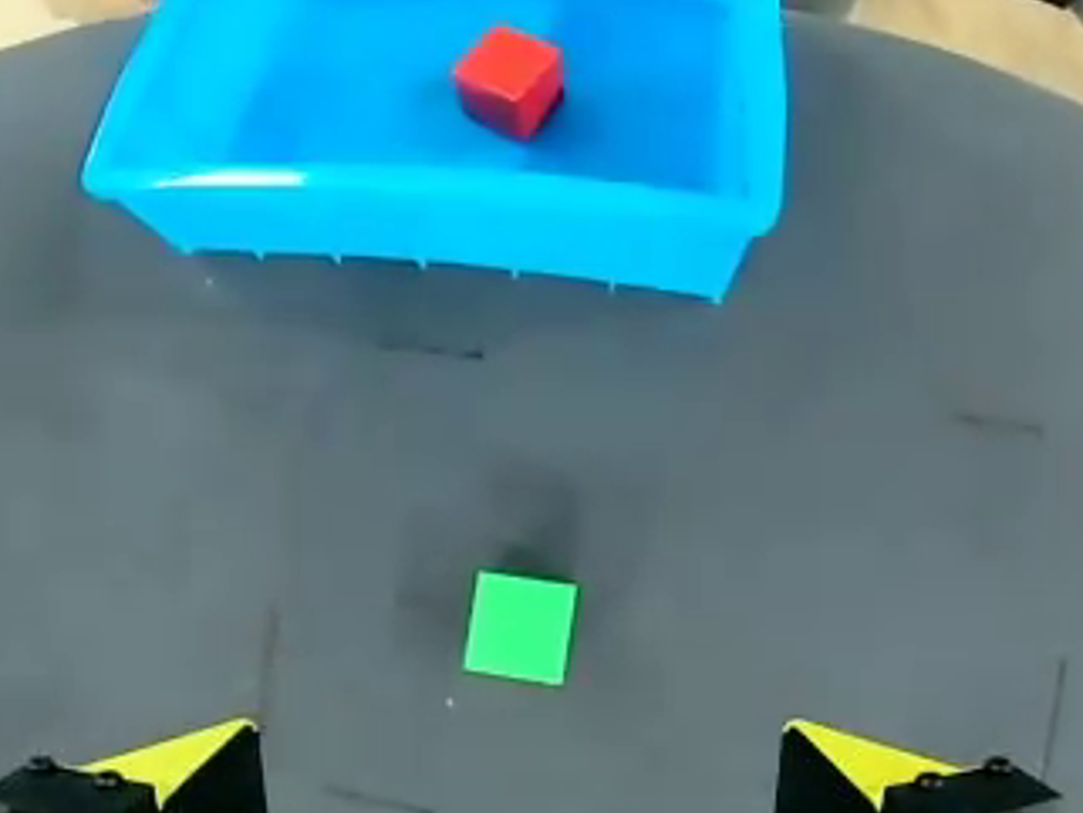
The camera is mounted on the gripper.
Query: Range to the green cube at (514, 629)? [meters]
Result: I'd estimate 0.202 meters.
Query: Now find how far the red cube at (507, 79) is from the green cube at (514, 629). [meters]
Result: ~0.184 meters
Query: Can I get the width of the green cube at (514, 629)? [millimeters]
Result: Something like 30 millimeters.
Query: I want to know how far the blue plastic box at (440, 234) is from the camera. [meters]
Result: Approximately 0.219 meters.
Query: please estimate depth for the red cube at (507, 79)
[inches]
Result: Depth: 8.7 inches.
